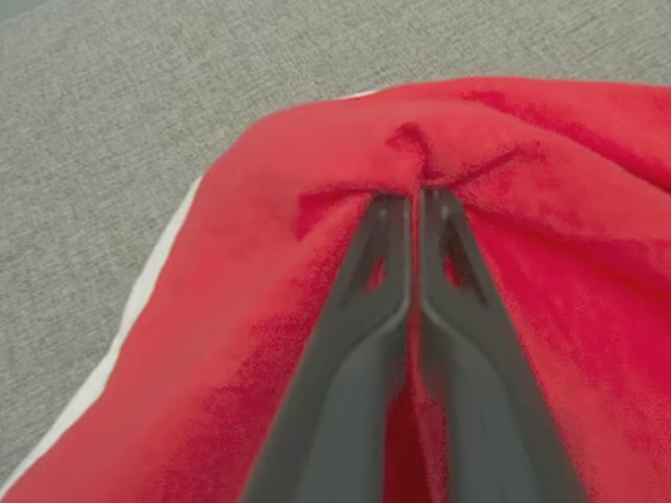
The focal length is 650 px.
Distance of the spot at pixel (27, 70) from the lens? Answer in inches. Digits only. Answer: 8.2
Distance of the spot at pixel (54, 17) from the lens? Answer in inches. Digits only. Answer: 8.6
Distance of the spot at pixel (395, 73) from the lens? Answer in inches. Digits only. Answer: 7.2
